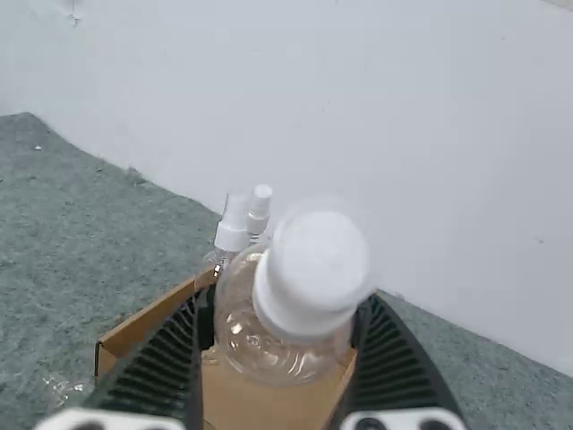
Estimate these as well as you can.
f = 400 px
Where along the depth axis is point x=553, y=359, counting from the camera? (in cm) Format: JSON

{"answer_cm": 46.5}

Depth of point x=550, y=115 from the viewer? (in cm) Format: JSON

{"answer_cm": 39.3}

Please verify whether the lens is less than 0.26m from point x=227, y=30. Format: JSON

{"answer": false}

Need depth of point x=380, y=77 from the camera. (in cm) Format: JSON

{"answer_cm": 44.1}

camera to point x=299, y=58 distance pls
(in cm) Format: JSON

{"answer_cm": 47.1}

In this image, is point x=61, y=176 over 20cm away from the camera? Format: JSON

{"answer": true}

